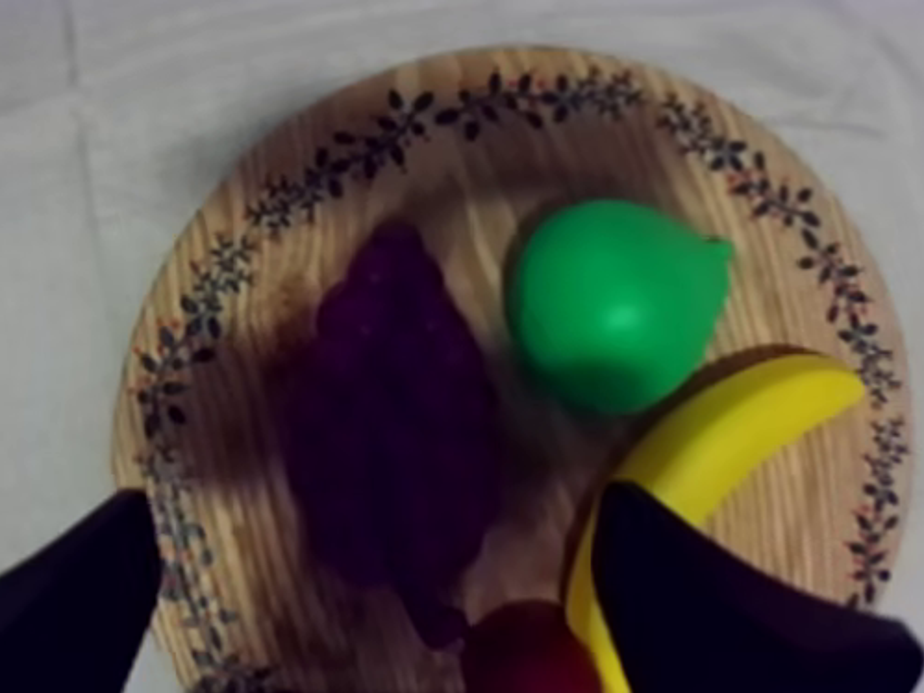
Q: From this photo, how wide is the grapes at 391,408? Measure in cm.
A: Probably around 6.3 centimeters.
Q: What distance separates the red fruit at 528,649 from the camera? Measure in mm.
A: Roughly 213 millimeters from the viewpoint.
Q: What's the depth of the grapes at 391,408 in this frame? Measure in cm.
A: I'd say 20.0 centimeters.
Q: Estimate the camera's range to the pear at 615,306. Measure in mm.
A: Looks like 193 millimeters.
